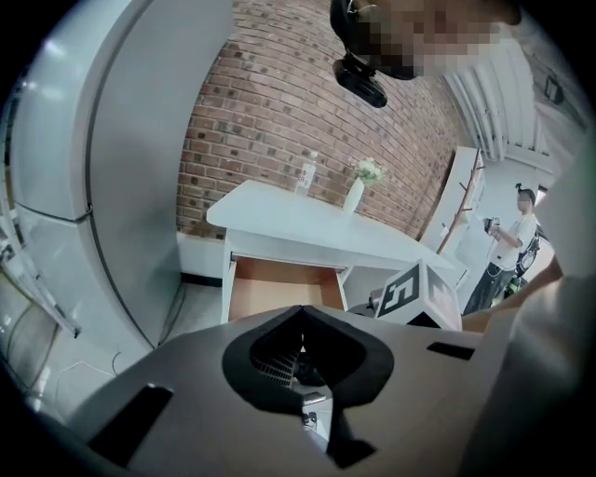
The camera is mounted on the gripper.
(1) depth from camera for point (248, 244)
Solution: Approx. 25.7 cm
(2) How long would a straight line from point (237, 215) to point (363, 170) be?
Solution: Approx. 68.9 cm
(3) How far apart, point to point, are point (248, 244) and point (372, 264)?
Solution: Approx. 31.7 cm
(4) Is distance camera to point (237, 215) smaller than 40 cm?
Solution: Yep
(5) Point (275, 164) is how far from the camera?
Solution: Approx. 67.0 cm
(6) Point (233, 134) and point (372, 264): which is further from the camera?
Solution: Point (233, 134)
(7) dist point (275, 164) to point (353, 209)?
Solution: Approx. 47.9 cm
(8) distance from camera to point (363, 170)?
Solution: Approx. 64.8 cm
